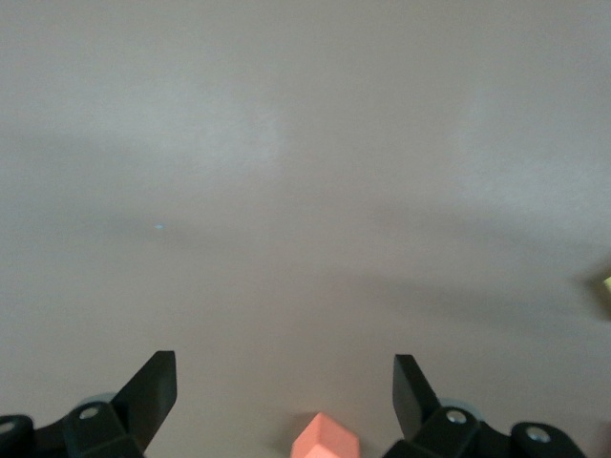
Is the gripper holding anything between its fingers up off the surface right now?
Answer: No, nothing held
Which is the closer of the two, the spot at (x=112, y=205) or the spot at (x=149, y=430)?
Answer: The spot at (x=149, y=430)
What's the distance between the orange block seen at (x=324, y=440) and the spot at (x=479, y=123)? [inches]
Answer: 16.0 inches
From the camera's point of view, is the spot at (x=314, y=43) or the spot at (x=82, y=326) farther away?
Answer: The spot at (x=82, y=326)
What depth would a depth sensor at the camera report for the orange block seen at (x=324, y=440)? [inches]
Answer: 17.1 inches
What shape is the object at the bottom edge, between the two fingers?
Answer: It looks like a cube-shaped block with flat faces.
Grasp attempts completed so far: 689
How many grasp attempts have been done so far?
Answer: 689 grasp attempts
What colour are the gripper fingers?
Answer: Black
